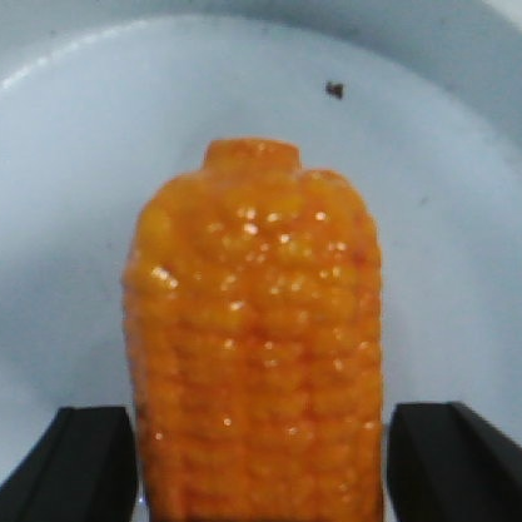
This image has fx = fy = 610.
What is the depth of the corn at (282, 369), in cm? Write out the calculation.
True size ≈ 3.9 cm
Edge pixels: (132, 373), (380, 368)
Size in pixels = √((380 − 132)² + (373 − 368)²) = 248 px
Depth = focal length × true size ÷ size in pixels = 610 × 3.9 ÷ 248 = 9.6 cm
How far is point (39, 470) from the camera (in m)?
0.093
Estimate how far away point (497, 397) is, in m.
0.132
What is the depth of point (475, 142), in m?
0.128
